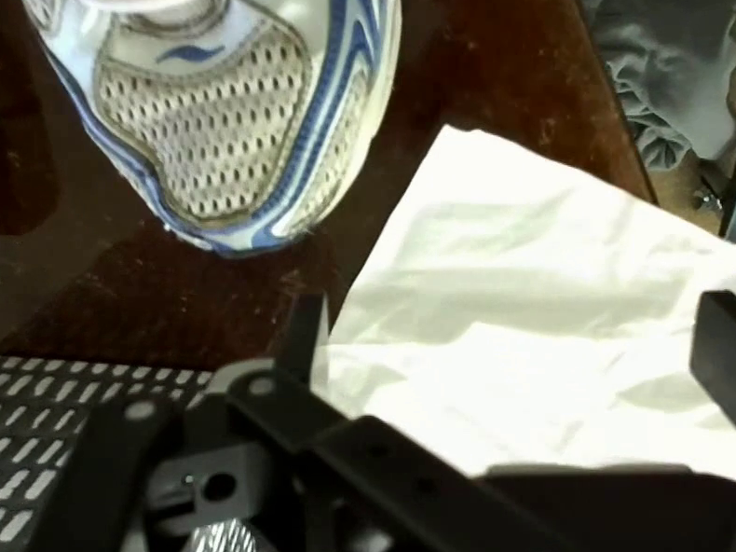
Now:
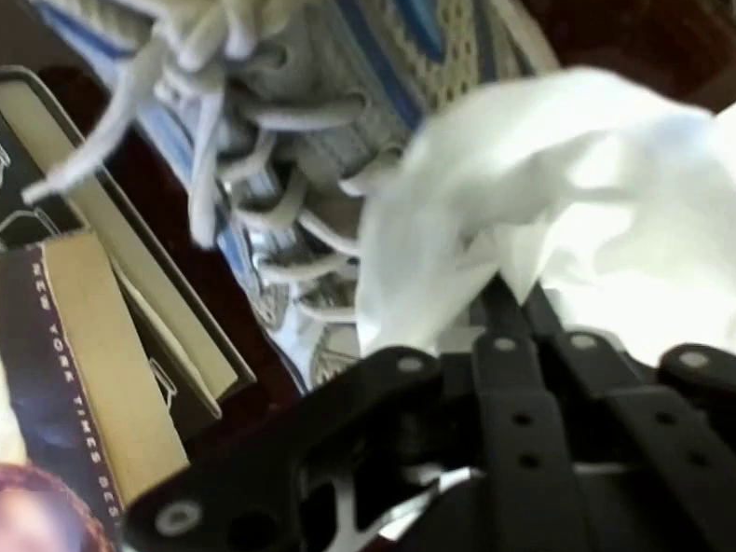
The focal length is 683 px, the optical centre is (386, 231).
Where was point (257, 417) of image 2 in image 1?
out of view
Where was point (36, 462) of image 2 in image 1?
out of view
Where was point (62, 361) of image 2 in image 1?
out of view
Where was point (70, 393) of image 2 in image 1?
out of view
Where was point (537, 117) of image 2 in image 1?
out of view
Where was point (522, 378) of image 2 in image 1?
on the gripper
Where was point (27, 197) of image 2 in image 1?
out of view
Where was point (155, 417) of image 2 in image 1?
out of view
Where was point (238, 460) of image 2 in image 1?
on the gripper
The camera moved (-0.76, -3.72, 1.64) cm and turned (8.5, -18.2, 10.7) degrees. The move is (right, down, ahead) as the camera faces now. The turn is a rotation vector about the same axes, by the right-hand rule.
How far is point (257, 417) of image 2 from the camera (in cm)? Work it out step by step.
Same point in image 1: out of view, so can't triangulate
Estimated depth ≈ 26.7 cm
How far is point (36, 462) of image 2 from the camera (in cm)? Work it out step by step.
Same point in image 1: out of view, so can't triangulate
Estimated depth ≈ 22.6 cm
